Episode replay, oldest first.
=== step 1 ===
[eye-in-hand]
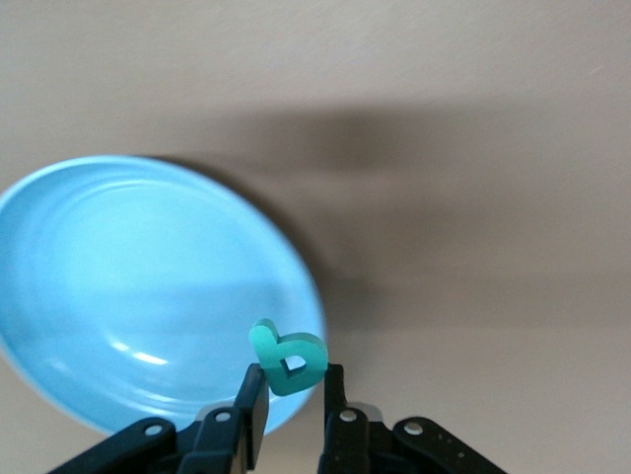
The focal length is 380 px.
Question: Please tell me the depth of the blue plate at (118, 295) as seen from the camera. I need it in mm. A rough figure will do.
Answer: 233 millimetres, roughly.

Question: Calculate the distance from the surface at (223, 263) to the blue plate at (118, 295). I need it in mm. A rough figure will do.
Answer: Somewhere around 73 millimetres.

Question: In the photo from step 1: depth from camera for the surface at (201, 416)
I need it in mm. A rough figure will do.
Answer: Around 122 millimetres.

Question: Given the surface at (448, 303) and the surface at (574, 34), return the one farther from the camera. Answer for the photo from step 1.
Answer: I'd go with the surface at (448, 303).

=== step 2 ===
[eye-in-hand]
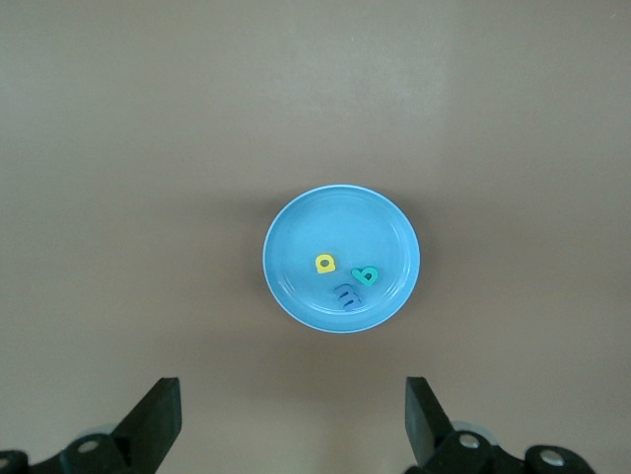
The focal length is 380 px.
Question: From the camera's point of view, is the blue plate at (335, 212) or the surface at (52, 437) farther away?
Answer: It's the surface at (52, 437).

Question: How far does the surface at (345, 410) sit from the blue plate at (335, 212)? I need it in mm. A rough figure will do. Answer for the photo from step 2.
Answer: Roughly 301 millimetres.

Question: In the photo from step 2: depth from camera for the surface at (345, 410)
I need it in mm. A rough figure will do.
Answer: About 570 millimetres from the camera.

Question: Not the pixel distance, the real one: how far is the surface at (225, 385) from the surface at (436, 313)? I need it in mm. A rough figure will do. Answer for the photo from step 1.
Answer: roughly 144 millimetres

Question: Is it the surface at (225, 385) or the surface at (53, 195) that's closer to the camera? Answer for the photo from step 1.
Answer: Closer: the surface at (53, 195)

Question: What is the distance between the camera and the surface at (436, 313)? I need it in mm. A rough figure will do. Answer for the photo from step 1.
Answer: The surface at (436, 313) sits about 226 millimetres away.

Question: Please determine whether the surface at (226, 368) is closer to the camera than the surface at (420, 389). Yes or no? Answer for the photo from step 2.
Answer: no

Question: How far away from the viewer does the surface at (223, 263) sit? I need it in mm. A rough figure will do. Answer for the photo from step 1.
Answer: I'd estimate 218 millimetres.

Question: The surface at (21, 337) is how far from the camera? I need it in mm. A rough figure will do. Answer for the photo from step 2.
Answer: Maybe 564 millimetres.

